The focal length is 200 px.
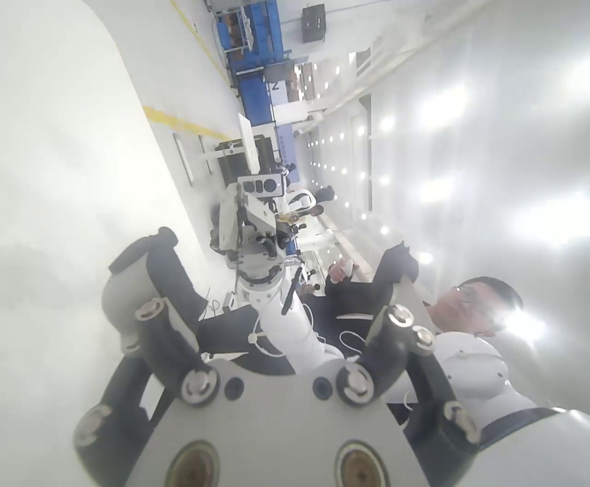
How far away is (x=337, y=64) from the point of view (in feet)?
17.879

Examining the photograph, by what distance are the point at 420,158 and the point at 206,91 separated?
4286 mm

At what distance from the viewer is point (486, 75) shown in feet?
10.386

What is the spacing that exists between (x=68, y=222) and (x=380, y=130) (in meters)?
6.099

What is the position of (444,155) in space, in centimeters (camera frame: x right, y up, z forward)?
(301.8, 163.4, 386.5)

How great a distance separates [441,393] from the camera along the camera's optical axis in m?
0.070

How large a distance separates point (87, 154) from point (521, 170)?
184.79 inches

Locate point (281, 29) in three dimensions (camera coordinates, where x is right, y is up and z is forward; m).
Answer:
(-0.050, 4.492, 4.338)

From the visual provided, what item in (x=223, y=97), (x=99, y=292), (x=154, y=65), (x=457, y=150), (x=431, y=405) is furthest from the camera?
(x=223, y=97)

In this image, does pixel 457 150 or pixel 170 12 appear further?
pixel 457 150

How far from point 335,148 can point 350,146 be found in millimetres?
466

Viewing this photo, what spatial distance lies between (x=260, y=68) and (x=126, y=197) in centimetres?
581.3

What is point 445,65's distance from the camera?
11.817 ft

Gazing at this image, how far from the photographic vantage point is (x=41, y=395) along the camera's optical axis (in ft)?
0.645

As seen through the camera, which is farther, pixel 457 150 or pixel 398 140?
pixel 398 140

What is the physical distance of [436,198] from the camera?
13.536ft

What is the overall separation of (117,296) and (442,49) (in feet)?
18.626

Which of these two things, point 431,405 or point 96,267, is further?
point 96,267

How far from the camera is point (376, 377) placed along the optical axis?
0.211 ft

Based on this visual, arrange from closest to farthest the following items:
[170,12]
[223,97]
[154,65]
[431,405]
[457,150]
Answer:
[431,405]
[154,65]
[170,12]
[457,150]
[223,97]

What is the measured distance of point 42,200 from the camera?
231 millimetres

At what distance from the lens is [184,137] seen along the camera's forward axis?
7.226ft

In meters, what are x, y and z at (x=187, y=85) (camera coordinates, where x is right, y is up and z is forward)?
(-1.234, 2.017, 2.641)
